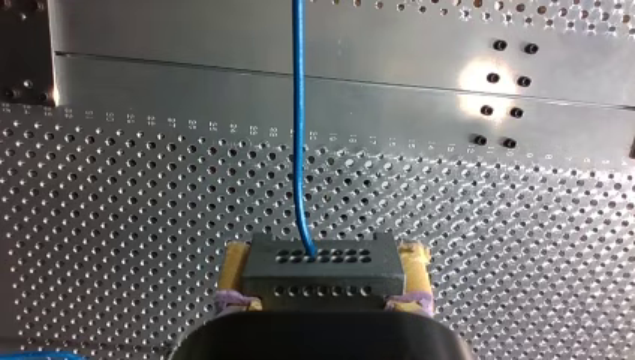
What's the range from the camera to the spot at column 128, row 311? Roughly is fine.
51 cm
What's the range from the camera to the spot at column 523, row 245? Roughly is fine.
50 cm
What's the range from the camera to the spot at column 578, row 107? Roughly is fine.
45 cm
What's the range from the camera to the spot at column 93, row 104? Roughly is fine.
44 cm
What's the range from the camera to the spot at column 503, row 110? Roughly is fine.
45 cm
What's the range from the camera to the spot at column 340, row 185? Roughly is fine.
47 cm
